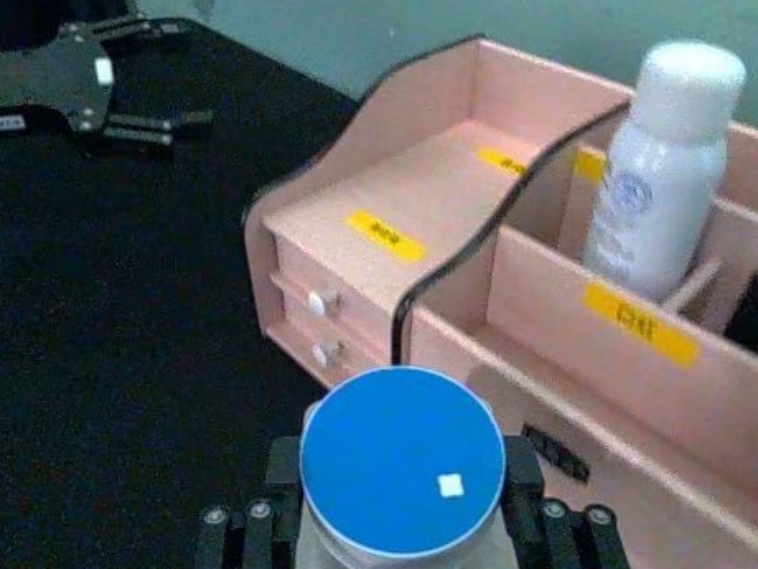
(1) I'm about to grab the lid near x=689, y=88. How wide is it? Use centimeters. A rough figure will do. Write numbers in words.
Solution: Three centimetres.
